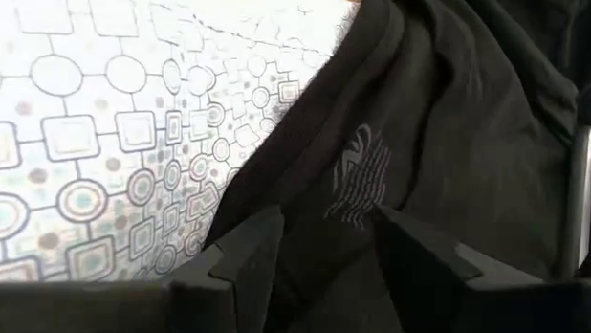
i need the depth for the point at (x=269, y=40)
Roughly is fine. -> 10 cm
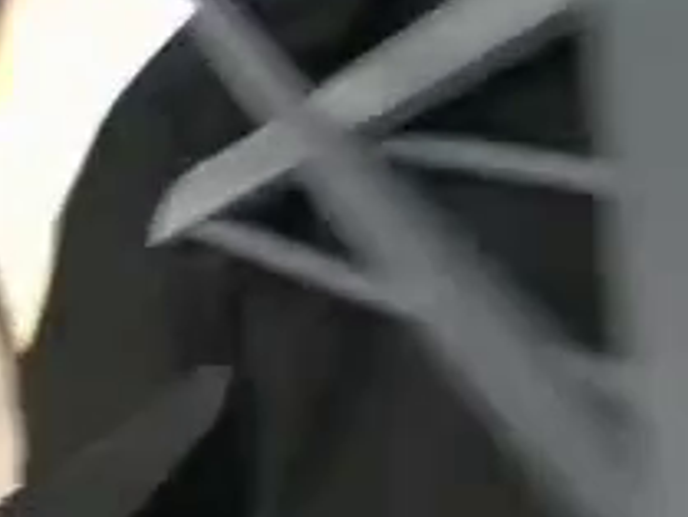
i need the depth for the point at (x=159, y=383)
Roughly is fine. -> 46 cm
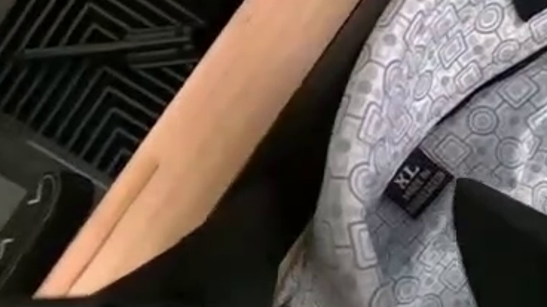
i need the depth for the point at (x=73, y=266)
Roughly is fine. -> 12 cm
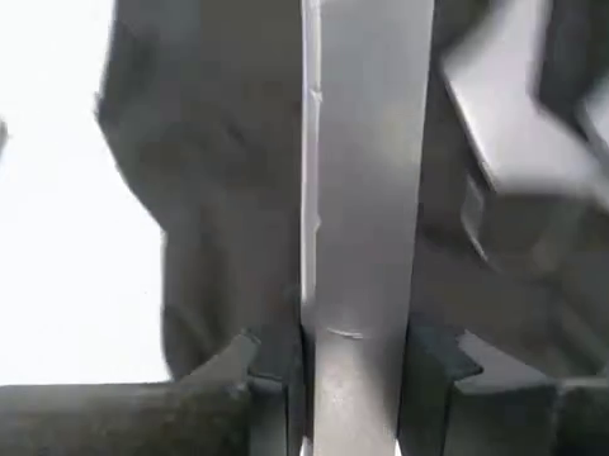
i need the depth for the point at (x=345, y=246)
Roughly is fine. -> 8 cm
